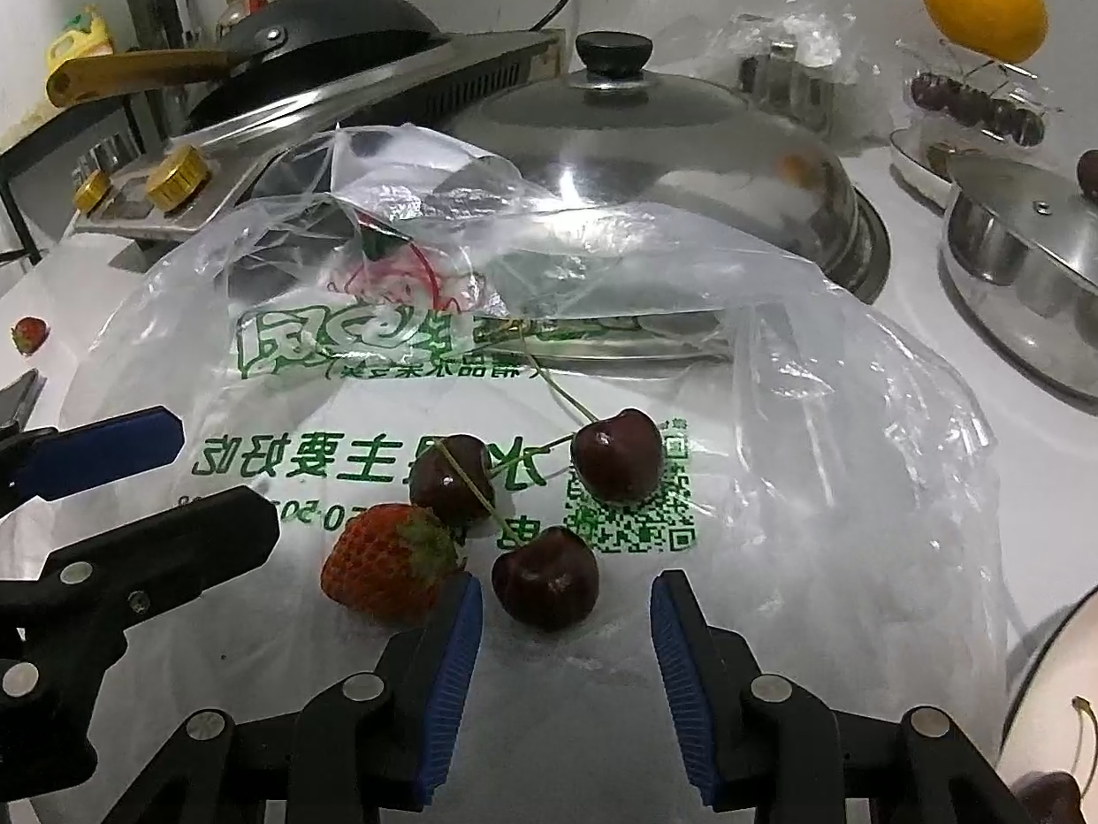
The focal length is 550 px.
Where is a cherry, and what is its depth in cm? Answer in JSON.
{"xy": [545, 578], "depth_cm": 13.1}
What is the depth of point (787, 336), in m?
0.128
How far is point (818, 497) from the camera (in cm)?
11.9
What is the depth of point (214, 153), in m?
0.260
